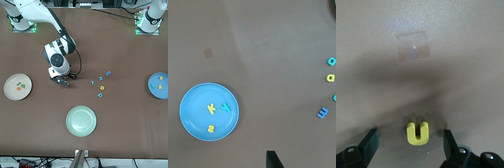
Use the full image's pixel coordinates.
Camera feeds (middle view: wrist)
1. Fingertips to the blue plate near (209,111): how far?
41.8cm
